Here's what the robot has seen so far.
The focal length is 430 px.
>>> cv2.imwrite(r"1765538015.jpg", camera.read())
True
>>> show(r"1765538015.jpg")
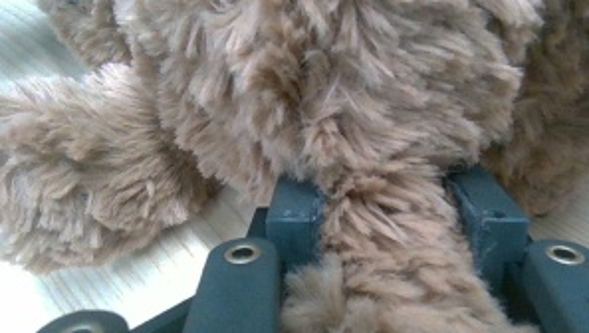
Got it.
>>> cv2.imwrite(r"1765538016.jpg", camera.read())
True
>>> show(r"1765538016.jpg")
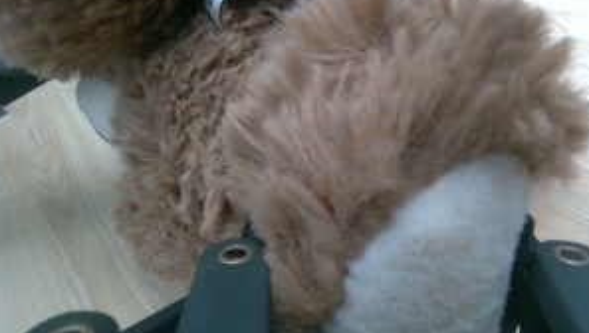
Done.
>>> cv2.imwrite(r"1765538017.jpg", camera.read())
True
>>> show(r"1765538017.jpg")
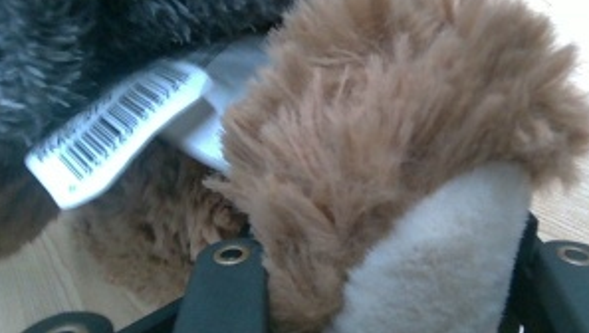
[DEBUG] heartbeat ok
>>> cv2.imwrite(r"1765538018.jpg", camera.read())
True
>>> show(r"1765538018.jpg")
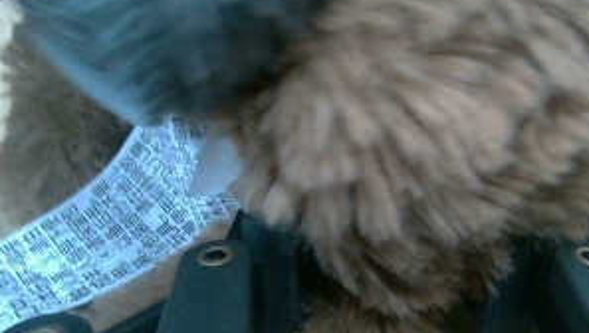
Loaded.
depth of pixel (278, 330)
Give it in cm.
approximately 7.7 centimetres
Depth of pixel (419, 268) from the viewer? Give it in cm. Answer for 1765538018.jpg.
approximately 7.3 centimetres
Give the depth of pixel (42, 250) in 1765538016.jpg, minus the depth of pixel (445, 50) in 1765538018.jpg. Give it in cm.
21.6 centimetres
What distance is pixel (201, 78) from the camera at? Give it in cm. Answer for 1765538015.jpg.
approximately 8.4 centimetres
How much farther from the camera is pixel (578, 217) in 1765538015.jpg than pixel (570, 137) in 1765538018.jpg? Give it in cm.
4.1 centimetres
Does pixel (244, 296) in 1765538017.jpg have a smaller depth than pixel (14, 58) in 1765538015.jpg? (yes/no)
yes
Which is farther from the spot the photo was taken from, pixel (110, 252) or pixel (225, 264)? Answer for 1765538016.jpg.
pixel (110, 252)
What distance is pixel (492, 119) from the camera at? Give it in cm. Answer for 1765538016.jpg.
approximately 6.7 centimetres
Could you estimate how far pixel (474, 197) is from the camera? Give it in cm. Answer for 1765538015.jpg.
approximately 7.4 centimetres
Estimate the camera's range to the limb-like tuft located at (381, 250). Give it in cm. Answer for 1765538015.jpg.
approximately 7.2 centimetres
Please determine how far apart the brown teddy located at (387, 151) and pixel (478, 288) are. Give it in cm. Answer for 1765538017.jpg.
approximately 2.6 centimetres
